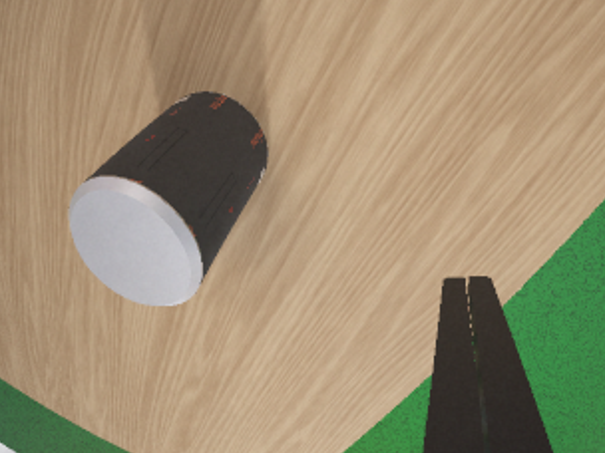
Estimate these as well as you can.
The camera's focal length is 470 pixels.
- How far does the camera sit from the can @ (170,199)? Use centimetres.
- 19.4 cm
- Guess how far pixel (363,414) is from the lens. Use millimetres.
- 438 mm
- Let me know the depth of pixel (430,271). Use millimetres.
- 314 mm
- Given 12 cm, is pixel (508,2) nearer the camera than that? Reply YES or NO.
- NO
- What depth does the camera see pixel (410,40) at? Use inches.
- 9.0 in
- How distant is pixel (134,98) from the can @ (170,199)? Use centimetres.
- 13.2 cm
